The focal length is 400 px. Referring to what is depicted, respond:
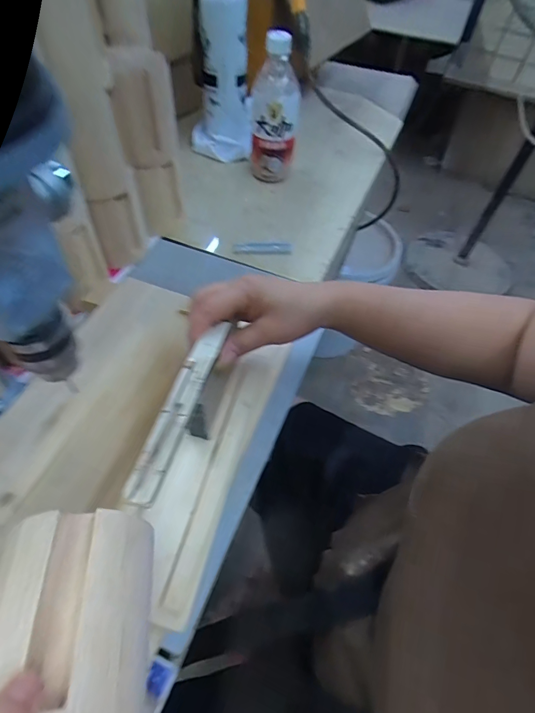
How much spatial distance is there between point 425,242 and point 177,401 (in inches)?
63.91

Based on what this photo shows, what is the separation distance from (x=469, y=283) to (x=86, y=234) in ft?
5.01

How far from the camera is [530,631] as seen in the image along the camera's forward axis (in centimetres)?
13.8

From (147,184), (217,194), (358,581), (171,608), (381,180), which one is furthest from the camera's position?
(381,180)

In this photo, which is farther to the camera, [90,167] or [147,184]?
[147,184]

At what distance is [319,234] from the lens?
57.3cm

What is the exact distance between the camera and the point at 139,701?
0.600ft

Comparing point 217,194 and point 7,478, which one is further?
point 217,194

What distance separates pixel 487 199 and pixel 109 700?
2326 millimetres

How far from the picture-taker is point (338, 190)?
2.105ft

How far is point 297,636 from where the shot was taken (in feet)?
1.01

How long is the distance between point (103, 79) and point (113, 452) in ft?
1.13

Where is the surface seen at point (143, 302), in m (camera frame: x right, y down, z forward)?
(-0.134, -0.058, 0.429)

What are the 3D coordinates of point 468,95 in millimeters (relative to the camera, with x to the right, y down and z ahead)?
(820, -1065, 1613)

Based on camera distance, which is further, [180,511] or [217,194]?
[217,194]

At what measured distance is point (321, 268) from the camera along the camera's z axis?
0.53 metres

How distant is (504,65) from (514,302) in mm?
2106

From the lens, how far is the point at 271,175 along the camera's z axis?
0.63 meters

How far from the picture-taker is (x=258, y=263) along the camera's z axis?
0.53 m

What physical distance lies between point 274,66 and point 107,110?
0.26 m

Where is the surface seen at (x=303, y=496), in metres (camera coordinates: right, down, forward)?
(0.039, 0.153, 0.432)

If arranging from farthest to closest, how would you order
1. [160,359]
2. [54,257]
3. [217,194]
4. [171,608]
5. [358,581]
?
[217,194]
[160,359]
[358,581]
[171,608]
[54,257]

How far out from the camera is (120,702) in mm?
172
